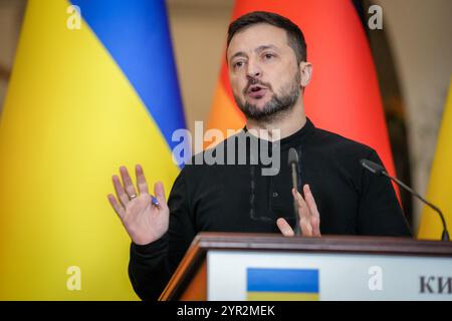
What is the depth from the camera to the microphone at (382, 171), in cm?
373.8
